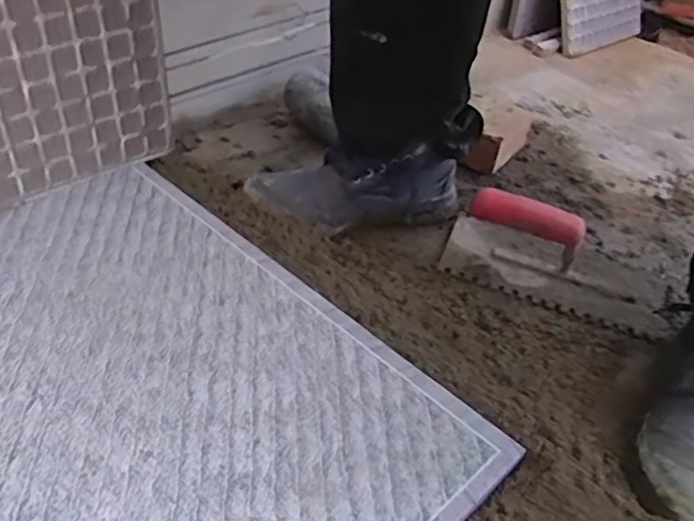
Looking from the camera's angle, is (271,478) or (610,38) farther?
(610,38)

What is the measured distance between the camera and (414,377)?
483 millimetres

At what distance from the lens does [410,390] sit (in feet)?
1.547

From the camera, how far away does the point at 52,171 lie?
0.613 metres

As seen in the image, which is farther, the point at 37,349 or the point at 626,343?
the point at 626,343

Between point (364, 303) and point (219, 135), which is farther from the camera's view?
point (219, 135)

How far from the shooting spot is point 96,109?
61.0 cm

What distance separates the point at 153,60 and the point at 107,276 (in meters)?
0.215

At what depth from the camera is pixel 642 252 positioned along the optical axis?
0.788 meters

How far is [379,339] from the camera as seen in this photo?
1.688 ft

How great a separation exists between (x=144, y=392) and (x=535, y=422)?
0.888ft

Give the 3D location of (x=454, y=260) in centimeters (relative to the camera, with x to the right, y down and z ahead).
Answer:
(11.8, 0.1, 72.9)

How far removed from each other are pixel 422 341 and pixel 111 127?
1.168 feet

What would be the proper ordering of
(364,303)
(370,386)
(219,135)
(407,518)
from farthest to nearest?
(219,135), (364,303), (370,386), (407,518)

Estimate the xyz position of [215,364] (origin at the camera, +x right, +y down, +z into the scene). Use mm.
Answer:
(-95, 75, 480)

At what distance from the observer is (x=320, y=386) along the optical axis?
470mm

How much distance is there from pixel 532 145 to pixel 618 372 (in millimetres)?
404

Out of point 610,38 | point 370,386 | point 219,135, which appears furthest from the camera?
point 610,38

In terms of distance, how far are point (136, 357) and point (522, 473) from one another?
0.279 metres

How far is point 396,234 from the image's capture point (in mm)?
747

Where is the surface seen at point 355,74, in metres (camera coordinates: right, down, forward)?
(0.008, -0.177, 0.632)

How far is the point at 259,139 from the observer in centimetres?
87.4

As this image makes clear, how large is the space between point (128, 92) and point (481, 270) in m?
0.401
